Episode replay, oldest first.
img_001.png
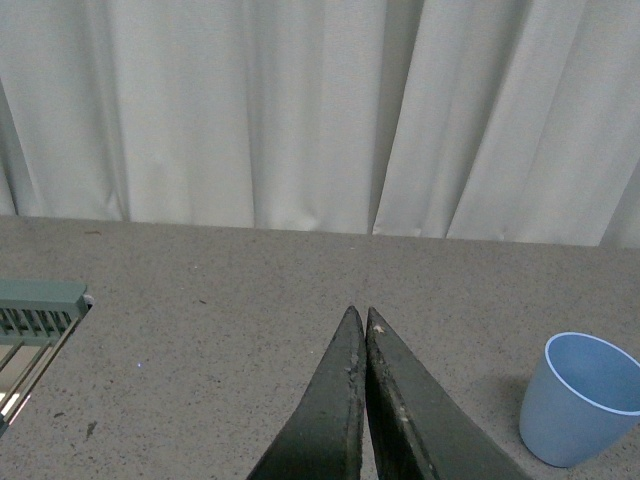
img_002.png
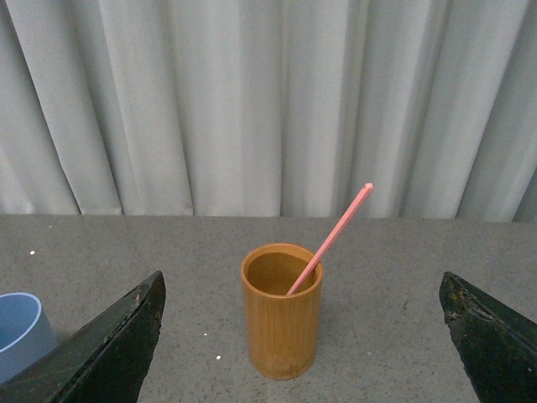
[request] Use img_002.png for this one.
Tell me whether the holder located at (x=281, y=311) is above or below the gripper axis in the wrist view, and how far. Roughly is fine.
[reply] Down by 0.17 m
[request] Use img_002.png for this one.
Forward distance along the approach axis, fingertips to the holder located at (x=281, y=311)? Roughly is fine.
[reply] Roughly 0.14 m
